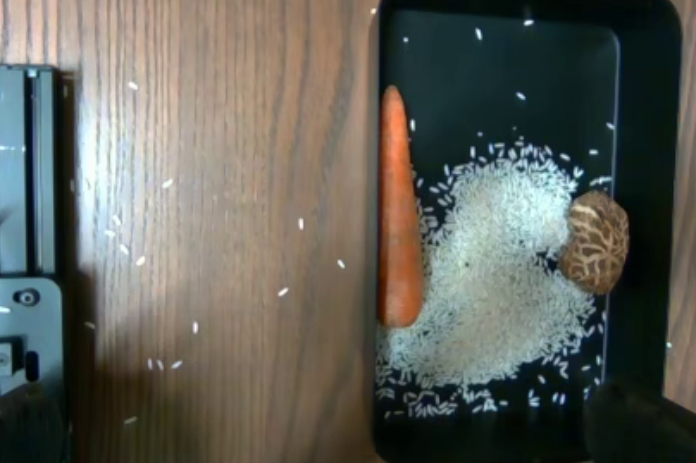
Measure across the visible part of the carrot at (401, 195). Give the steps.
True size ≈ 12.9 cm
Edges: (401, 97), (401, 326)
Size in pixels = 326 - 97 = 229 px
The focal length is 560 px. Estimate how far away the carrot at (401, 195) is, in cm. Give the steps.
Depth = focal length × true size / size in pixels = 560 × 12.9 / 229 = 31.5 cm
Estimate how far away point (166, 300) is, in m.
0.312
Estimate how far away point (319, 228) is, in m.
0.327
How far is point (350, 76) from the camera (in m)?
0.324
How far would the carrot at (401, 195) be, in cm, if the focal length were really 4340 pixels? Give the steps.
Depth = focal length × true size / size in pixels = 4340 × 12.9 / 229 = 244.5 cm
